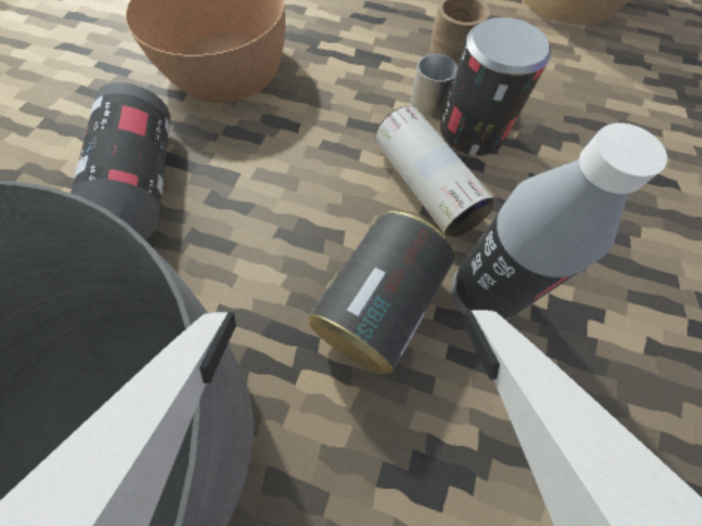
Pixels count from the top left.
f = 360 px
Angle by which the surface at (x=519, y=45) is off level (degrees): 0 degrees
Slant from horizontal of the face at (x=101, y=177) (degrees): 9 degrees
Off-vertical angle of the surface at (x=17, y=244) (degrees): 5 degrees
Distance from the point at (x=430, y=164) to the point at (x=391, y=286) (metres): 0.14 m
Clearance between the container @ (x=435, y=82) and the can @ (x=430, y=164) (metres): 0.04 m
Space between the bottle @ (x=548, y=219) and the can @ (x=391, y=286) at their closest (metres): 0.01 m
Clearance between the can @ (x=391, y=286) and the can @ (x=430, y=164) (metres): 0.03 m
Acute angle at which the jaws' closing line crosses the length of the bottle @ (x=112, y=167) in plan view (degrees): 83 degrees
